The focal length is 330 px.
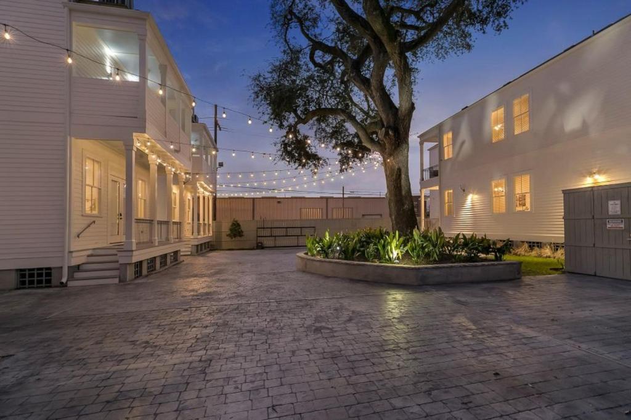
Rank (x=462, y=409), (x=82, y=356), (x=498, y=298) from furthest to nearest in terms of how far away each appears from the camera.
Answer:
1. (x=498, y=298)
2. (x=82, y=356)
3. (x=462, y=409)

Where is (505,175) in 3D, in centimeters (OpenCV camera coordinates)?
(756, -138, 1305)

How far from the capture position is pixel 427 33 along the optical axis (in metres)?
9.59

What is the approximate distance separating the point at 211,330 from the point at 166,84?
9503 millimetres

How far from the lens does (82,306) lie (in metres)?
5.76

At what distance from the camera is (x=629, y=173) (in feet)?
28.3

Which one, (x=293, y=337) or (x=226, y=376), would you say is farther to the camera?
(x=293, y=337)

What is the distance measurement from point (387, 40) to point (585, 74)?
20.5 feet

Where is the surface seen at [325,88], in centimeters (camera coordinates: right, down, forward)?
(36, -455, 1226)

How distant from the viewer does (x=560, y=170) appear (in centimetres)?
1065

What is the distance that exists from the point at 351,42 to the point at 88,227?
10482 millimetres

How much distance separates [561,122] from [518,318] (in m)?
8.97

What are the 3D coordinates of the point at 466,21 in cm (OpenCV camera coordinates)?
(479, -596, 1039)

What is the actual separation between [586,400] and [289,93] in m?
10.9

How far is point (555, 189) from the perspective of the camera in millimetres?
10859

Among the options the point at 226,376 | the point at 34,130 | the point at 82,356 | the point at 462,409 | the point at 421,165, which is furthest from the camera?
the point at 421,165

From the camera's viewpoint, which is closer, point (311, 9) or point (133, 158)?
point (133, 158)

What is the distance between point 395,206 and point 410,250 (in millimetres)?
2373

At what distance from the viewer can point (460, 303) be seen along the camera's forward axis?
5.46 metres

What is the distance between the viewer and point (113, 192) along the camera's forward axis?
1034 cm

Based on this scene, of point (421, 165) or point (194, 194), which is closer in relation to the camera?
point (194, 194)

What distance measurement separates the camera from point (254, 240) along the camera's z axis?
2041 cm

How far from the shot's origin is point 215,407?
2.50 metres
